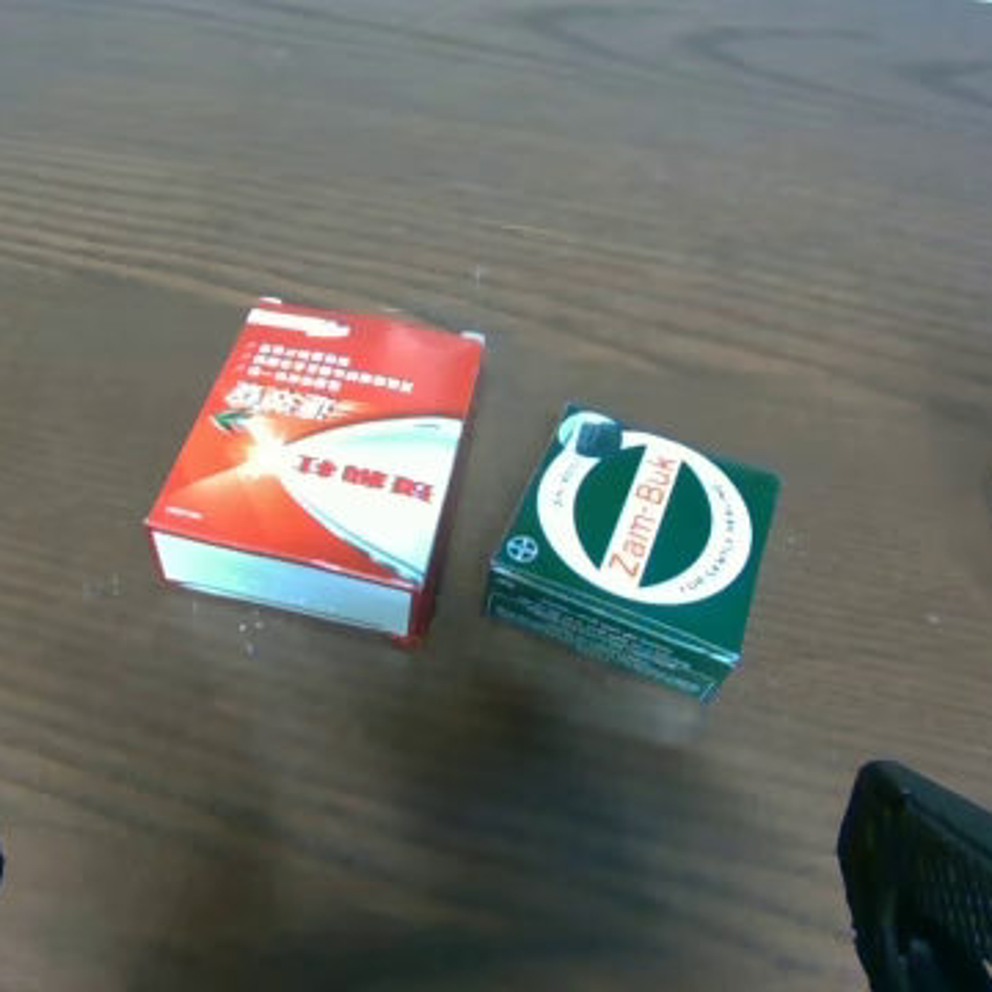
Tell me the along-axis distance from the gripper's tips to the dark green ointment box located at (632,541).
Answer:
12.8 cm
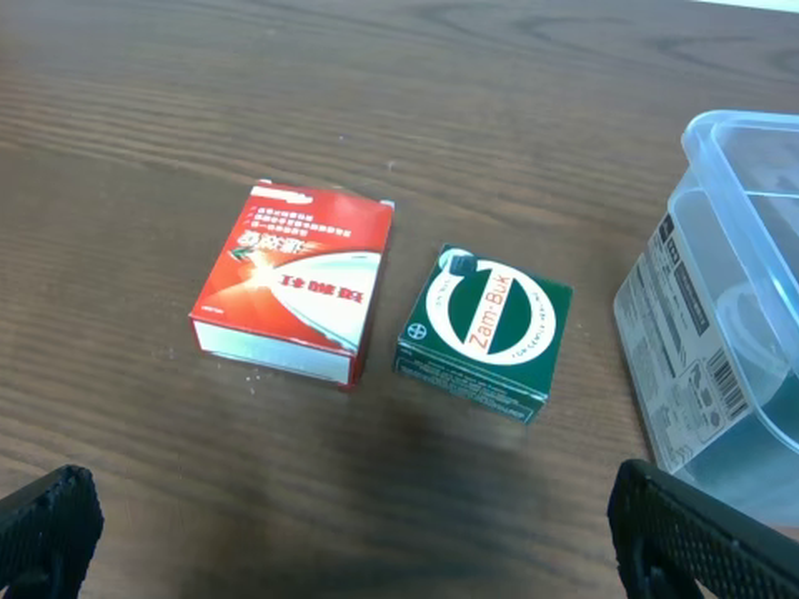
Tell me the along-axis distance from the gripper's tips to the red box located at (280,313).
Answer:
12.7 cm
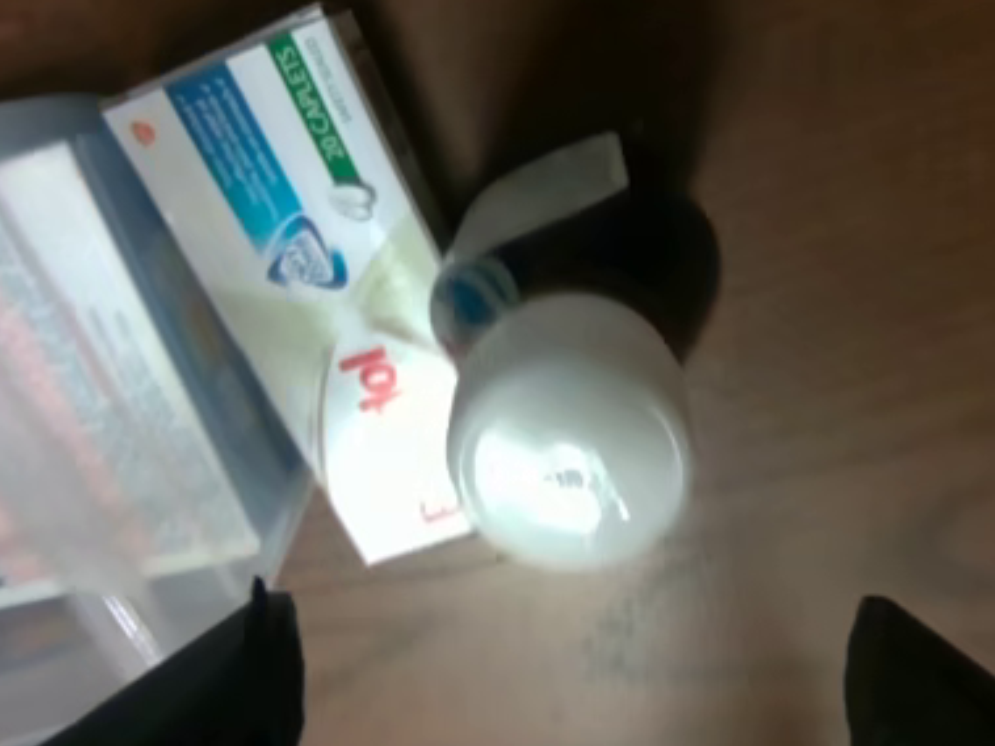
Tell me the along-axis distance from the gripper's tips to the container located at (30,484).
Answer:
9.6 cm
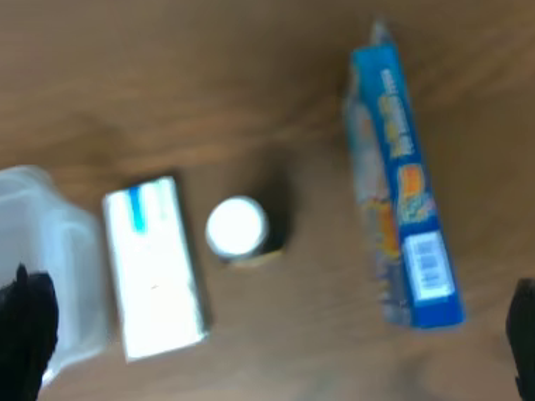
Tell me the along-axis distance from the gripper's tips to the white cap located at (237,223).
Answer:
14.5 cm
